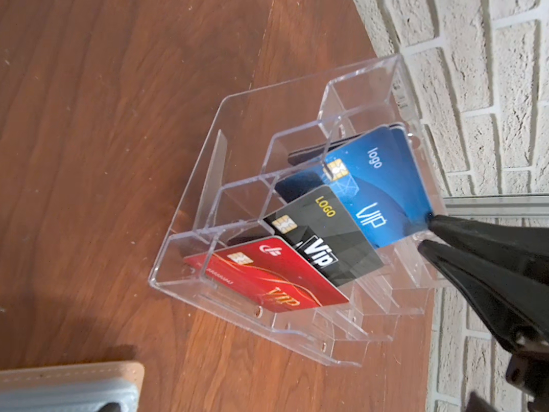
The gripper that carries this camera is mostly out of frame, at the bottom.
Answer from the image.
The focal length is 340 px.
Could you work out how far sideways the hand needs to shift to line up with the black VIP card @ <315, 225> in centimetres? Roughly is fine. Just the number. Use signs: + is right.
1
To have my jaws aim straight at the black VIP card @ <315, 225>, which way in my camera view: up or down?
up
How far away does the black VIP card @ <315, 225> sit from the point where this was shot in centimetres? Roughly is fine. Just the number.
16
Moving forward 5 cm along where it's aimed, does the hand stay short of the red VIP card @ <261, 267>? Reply YES or NO.
YES.
does the gripper's pointing line pass within 5 cm of the red VIP card @ <261, 267>
Reply YES or NO.
YES.
